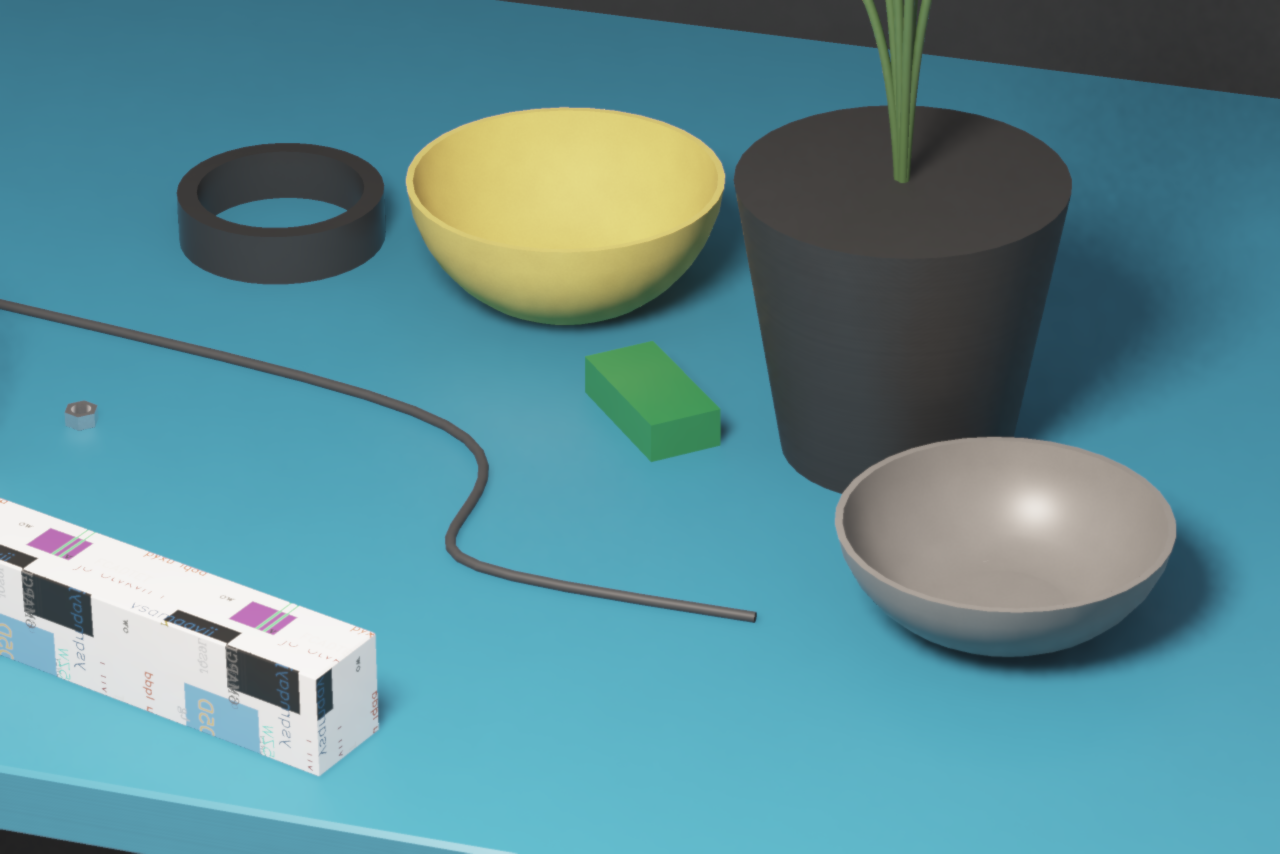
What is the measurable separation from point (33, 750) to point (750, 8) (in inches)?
27.60

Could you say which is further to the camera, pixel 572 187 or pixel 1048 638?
pixel 572 187

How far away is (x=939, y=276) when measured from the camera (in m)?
1.959

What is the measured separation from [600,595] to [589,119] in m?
0.331

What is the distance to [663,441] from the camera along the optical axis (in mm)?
2059

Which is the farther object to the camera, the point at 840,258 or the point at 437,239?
the point at 437,239

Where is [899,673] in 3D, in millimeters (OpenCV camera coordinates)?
(102, 96, 1918)

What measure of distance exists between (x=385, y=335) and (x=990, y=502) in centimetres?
31.1

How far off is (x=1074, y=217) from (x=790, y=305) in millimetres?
299

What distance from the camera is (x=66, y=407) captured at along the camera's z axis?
82.77 inches

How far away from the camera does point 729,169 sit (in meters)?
2.297

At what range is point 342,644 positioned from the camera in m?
1.854

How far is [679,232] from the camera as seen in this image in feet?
6.961

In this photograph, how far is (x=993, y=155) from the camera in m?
2.031

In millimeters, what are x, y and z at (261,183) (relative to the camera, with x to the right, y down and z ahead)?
(-175, -113, 2266)

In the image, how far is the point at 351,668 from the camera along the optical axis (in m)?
1.854

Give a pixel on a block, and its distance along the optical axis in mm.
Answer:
[652,401], 2070 mm
